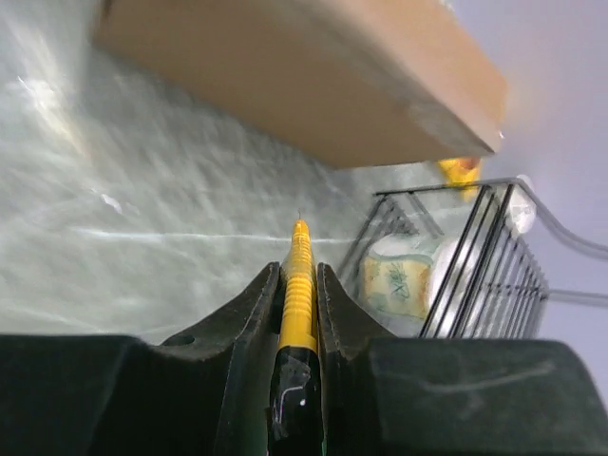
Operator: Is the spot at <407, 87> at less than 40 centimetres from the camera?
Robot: Yes
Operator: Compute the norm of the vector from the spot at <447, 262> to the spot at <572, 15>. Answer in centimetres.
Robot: That's roughly 40.7 centimetres.
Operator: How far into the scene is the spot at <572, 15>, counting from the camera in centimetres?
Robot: Roughly 49.8 centimetres.
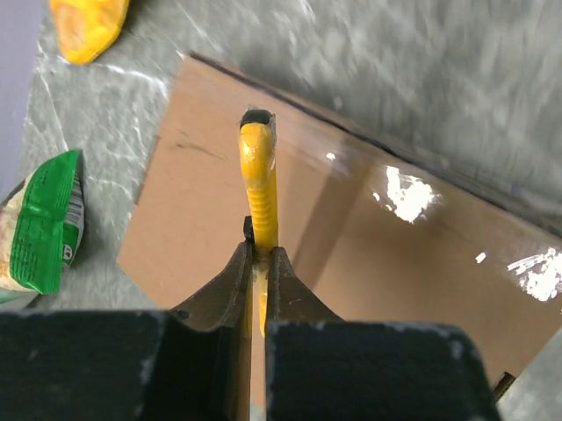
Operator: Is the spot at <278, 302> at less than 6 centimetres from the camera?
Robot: No
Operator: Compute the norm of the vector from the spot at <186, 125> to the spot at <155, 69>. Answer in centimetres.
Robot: That's roughly 14.4 centimetres.
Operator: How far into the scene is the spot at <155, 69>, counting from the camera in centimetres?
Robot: Roughly 34.3 centimetres.
